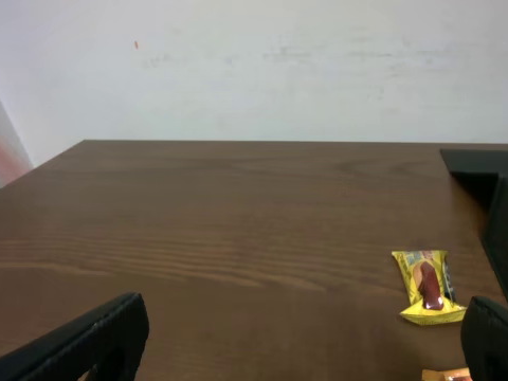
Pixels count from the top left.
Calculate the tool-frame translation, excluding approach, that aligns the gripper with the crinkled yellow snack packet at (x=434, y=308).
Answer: 0.105 meters to the right and 0.131 meters down
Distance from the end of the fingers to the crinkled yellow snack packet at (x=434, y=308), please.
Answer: 0.213 meters
